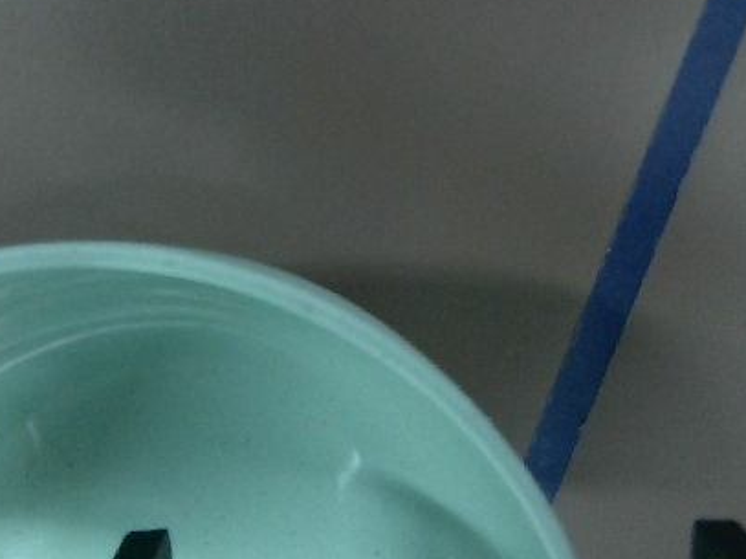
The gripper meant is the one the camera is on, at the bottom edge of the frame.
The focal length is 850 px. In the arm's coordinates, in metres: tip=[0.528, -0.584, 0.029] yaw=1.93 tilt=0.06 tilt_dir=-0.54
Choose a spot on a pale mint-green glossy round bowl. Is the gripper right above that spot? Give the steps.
Pale mint-green glossy round bowl: pixel (134, 420)
Spot straight below the gripper: (423, 491)
Gap right in the picture: about -0.062 m
Gap up in the picture: about 0.018 m
Picture right, in the arm's axes = (cos(yaw), sin(yaw)) = (cos(1.93), sin(1.93)) = (-0.352, 0.936)
Picture up, in the arm's axes = (-sin(yaw), cos(yaw)) = (-0.936, -0.352)
Move = gap right * picture right + gap up * picture up = -0.062 * (-0.352, 0.936) + 0.018 * (-0.936, -0.352) = (0.005, -0.064) m
Goal = tip + move = (0.528, -0.584) + (0.005, -0.064) = (0.533, -0.648) m
Length of the move = sqrt(0.005^2 + (-0.064)^2) = 0.064 m
Lined up (within 0.02 m)? 0.064 >= 0.02, so no
